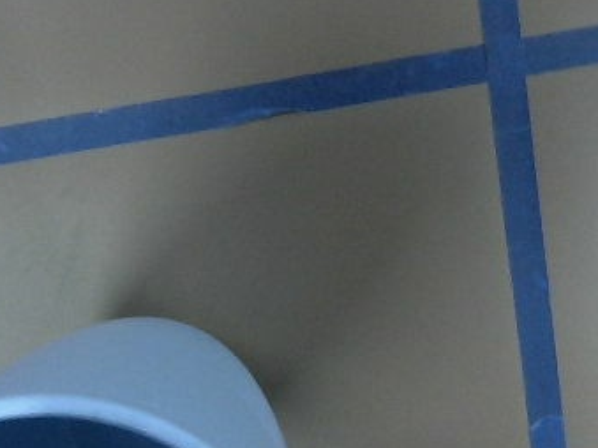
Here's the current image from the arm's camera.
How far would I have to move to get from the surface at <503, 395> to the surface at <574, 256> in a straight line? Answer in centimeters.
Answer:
4.3 cm
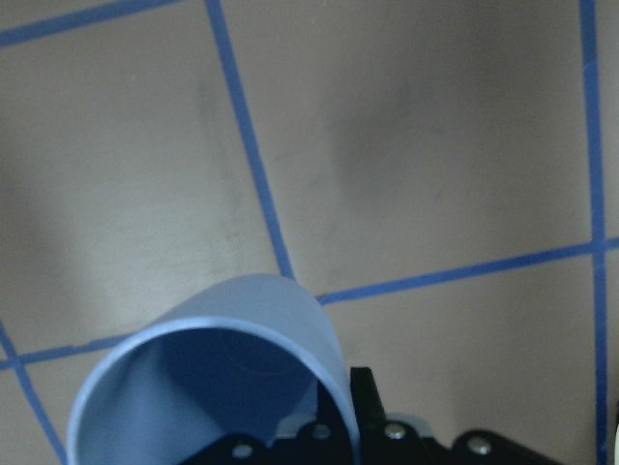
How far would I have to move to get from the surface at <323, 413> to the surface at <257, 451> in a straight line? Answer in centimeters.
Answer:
2.5 cm
